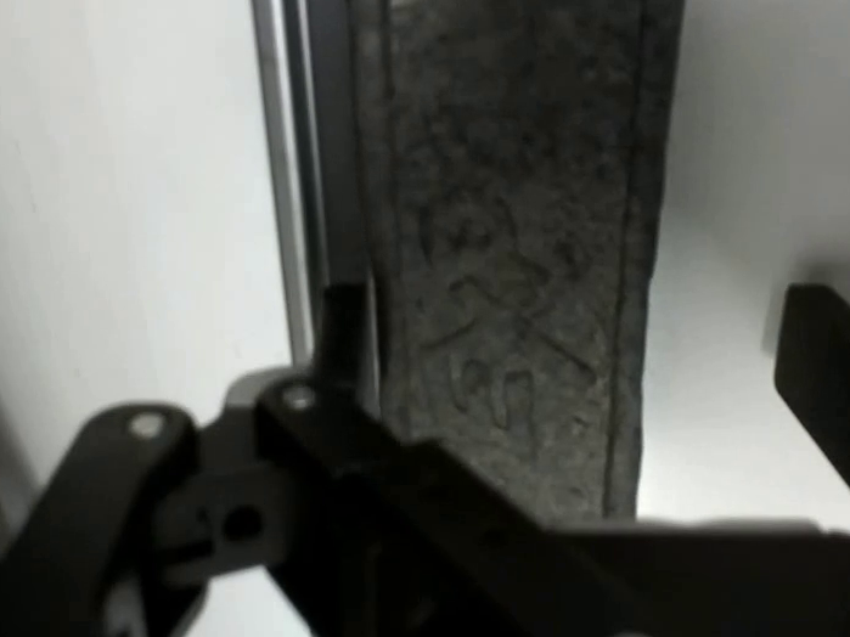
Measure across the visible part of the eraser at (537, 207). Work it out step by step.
True span ≈ 4.7 cm
Edge pixels: (365, 207), (657, 207)
Apparent span = 657 - 365 = 292 px
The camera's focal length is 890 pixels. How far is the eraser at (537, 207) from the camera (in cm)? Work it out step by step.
Depth = focal length × true span / apparent span = 890 × 4.7 / 292 = 14.3 cm
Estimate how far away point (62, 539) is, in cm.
9.1
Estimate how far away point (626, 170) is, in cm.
13.9
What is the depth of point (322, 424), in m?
0.11
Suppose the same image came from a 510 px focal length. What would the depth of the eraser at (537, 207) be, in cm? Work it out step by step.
Depth = focal length × true span / apparent span = 510 × 4.7 / 292 = 8.2 cm
